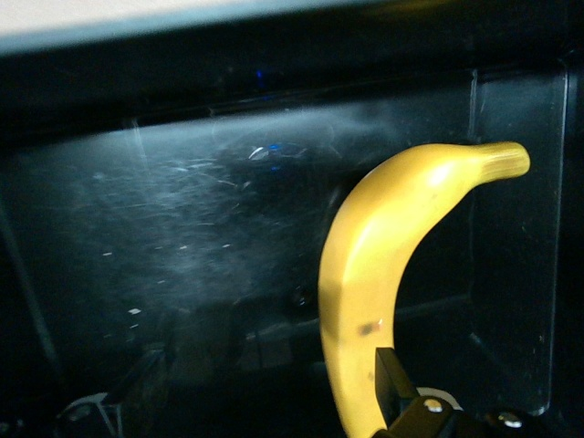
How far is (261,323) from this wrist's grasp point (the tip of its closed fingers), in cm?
4.5

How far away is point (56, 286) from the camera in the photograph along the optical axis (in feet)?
0.645

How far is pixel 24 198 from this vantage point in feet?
0.602

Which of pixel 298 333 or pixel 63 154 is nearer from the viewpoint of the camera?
pixel 63 154

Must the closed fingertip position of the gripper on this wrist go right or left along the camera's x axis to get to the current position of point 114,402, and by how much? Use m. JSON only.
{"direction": "left", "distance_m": 0.048}

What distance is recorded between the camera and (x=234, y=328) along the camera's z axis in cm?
20.8

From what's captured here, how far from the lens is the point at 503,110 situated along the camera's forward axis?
183 millimetres

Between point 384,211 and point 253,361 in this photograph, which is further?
point 253,361

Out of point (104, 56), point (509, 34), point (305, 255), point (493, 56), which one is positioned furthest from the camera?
point (305, 255)

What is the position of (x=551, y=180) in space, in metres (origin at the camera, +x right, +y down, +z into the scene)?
(0.140, -0.023, 0.191)

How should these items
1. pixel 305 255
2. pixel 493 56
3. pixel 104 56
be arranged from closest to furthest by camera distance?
1. pixel 104 56
2. pixel 493 56
3. pixel 305 255

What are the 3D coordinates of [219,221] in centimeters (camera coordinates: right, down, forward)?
(-4.1, -0.1, 19.2)

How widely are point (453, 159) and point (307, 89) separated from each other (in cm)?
7.7

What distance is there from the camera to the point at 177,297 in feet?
0.661

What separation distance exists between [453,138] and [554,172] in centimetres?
5.9

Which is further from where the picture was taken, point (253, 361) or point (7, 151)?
point (253, 361)

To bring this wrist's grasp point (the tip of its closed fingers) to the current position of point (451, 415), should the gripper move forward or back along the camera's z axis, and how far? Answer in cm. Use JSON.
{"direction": "back", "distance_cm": 6.5}

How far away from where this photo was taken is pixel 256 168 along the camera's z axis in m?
0.185

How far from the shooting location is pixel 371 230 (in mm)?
159

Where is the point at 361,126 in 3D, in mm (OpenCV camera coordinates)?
(35, -50, 182)

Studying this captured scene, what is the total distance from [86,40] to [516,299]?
243 millimetres

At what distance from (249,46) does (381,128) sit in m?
0.093

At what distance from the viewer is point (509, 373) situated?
22.3cm

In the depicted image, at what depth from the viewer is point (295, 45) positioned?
0.380ft

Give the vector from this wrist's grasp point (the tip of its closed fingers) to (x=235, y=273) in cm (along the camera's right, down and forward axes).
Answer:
(-2.3, -3.4, 3.5)

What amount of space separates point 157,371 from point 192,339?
0.226 ft

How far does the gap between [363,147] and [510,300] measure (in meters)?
0.130
